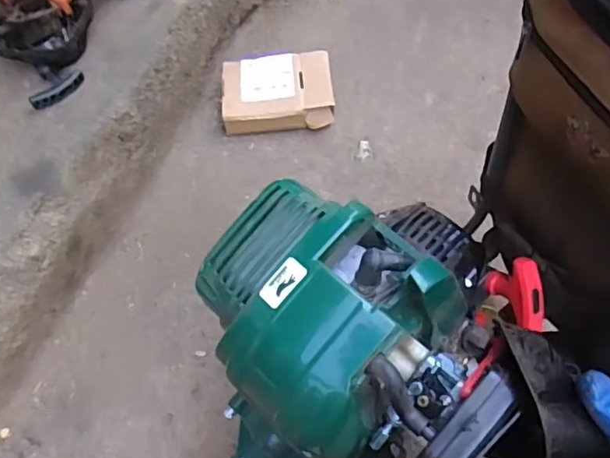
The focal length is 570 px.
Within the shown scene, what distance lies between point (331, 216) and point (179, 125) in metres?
0.488

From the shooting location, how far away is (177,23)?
77.1cm

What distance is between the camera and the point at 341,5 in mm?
964

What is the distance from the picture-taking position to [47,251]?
2.049ft

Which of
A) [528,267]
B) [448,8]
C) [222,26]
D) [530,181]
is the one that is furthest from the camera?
[448,8]

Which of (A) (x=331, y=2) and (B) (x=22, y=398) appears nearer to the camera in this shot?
(B) (x=22, y=398)

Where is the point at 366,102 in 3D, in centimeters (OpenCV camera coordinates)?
(9.1, -18.8, 84.8)

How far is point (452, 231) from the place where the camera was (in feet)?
1.526

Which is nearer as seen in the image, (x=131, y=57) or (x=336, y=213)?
(x=336, y=213)

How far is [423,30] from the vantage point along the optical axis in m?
0.932

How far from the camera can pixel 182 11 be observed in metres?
0.779

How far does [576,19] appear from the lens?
335mm

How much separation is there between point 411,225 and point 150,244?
1.271ft

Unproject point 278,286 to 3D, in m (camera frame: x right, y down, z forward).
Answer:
(-0.017, 0.036, 0.359)

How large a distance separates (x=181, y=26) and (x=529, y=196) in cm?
51.0

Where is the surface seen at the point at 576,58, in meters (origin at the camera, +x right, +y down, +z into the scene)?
(0.165, -0.103, 0.345)

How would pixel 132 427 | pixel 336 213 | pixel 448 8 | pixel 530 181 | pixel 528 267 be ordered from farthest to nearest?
pixel 448 8, pixel 132 427, pixel 530 181, pixel 528 267, pixel 336 213

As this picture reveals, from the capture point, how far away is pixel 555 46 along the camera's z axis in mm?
358

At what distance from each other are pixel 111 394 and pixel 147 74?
0.389m

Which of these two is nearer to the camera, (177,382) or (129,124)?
(177,382)

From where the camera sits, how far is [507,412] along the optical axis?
0.338 m

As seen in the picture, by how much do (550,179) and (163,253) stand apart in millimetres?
460

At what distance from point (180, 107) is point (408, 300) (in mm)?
526
